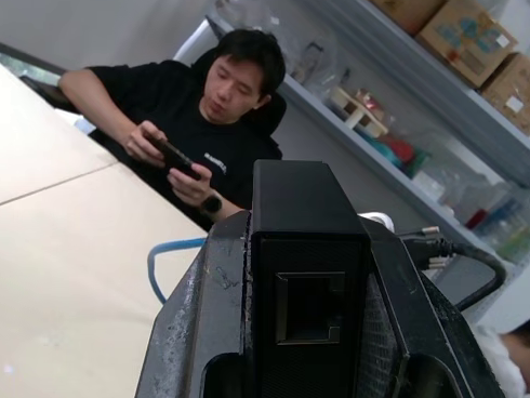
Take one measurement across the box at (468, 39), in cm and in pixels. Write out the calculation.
Actual size: about 27.3 cm
Opposite edges: (438, 13), (499, 65)
Size in pixels = sqrt((499 - 438)^2 + (65 - 13)^2) = 80 px
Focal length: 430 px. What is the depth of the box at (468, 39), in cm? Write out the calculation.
Distance = focal length * actual size / size in pixels = 430 * 27.3 / 80 = 146.7 cm
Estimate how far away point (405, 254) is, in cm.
7.6
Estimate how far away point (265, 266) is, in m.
0.073
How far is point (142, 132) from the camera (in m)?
0.849
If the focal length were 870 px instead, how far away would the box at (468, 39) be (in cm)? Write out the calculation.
Distance = focal length * actual size / size in pixels = 870 * 27.3 / 80 = 296.9 cm
